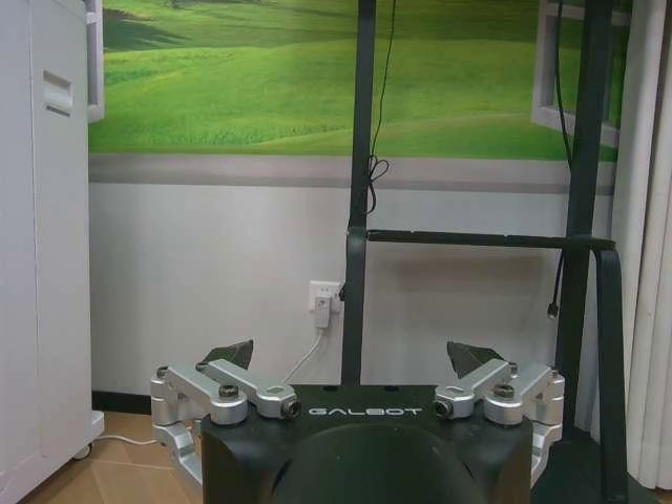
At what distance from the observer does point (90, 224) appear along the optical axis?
1190mm

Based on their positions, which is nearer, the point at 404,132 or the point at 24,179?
the point at 24,179

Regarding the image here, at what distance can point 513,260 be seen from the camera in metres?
1.077

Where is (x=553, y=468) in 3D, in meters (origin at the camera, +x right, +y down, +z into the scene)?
(0.479, 0.462, 0.880)

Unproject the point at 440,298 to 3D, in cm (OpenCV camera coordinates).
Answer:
(29.2, 11.8, 110.6)

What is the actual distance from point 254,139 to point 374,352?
0.672 meters

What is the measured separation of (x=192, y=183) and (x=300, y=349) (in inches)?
21.95

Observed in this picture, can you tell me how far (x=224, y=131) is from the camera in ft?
3.693

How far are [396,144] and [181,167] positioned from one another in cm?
59.8

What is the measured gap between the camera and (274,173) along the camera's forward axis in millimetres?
1122

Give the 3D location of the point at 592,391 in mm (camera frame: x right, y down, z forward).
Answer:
(658, 344, 1029)

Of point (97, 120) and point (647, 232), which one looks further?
point (97, 120)

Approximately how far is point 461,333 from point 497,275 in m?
0.182

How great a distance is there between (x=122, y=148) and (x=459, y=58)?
0.950 m

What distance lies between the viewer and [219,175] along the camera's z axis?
1.139 meters

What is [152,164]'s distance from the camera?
3.789 ft

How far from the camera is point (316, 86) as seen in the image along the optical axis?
1089mm

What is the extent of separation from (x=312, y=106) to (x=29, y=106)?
623mm

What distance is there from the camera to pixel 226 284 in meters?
1.167

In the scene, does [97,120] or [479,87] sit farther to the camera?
[97,120]

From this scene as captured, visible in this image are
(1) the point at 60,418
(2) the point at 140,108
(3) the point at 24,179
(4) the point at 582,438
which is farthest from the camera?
(2) the point at 140,108

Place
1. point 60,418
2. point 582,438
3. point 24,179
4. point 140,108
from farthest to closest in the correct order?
1. point 140,108
2. point 582,438
3. point 60,418
4. point 24,179

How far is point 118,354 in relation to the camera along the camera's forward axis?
1.224 meters
